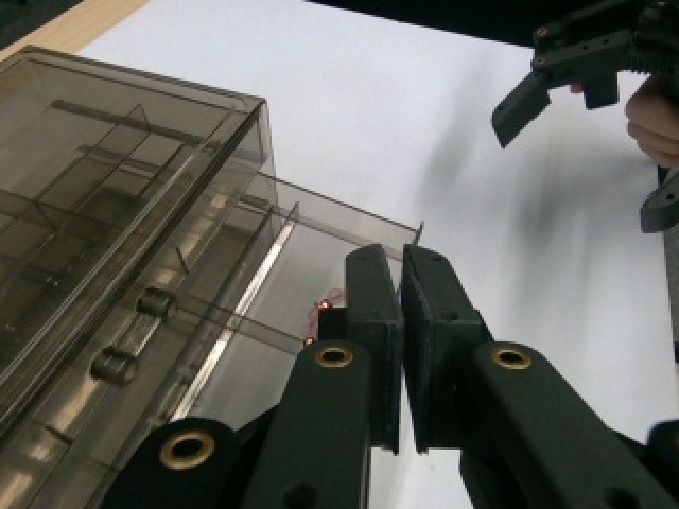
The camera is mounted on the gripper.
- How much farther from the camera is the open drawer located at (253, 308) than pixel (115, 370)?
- Approx. 12.2 cm.
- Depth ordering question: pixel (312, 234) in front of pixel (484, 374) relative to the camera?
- No.
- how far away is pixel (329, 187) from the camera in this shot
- Approx. 32.8 cm.
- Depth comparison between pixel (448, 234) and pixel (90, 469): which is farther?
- Pixel (448, 234).
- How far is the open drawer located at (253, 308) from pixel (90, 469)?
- Approx. 11.9 cm.
